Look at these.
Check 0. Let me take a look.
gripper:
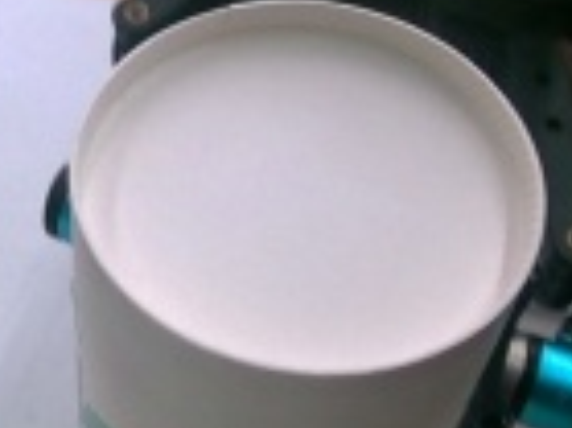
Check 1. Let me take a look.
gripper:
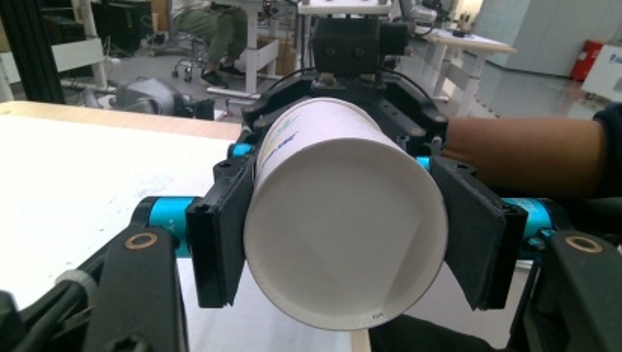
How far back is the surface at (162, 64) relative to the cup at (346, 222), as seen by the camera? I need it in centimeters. Around 323.4cm.
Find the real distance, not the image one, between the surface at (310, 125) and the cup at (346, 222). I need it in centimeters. Around 3.1cm.
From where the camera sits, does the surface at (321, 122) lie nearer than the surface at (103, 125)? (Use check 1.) Yes.
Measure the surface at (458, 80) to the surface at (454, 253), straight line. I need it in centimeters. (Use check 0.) Around 2.1cm.
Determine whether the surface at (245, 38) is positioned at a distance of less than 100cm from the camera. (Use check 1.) No.
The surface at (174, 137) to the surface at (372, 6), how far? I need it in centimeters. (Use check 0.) Around 10.0cm.
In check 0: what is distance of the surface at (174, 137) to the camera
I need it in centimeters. Around 9.5cm.
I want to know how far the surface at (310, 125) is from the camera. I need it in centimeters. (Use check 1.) Around 9.9cm.
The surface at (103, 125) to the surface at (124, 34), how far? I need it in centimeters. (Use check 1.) Around 346.4cm.
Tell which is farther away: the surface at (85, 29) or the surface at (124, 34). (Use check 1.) The surface at (124, 34).
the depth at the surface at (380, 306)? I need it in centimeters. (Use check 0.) Around 8.8cm.
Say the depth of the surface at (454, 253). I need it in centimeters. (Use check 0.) Around 9.2cm.
